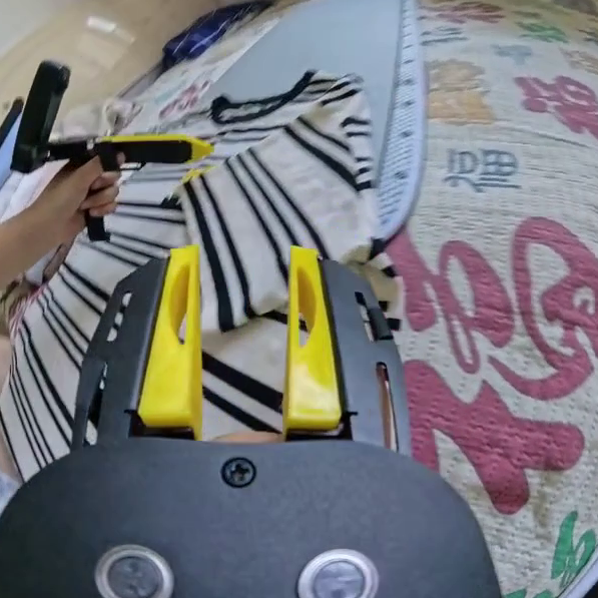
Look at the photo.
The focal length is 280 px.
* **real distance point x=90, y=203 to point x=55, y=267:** 50.8 centimeters.
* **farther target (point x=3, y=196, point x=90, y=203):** Point x=3, y=196.
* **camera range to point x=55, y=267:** 54.3 centimeters.
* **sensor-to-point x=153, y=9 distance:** 108.7 centimeters.
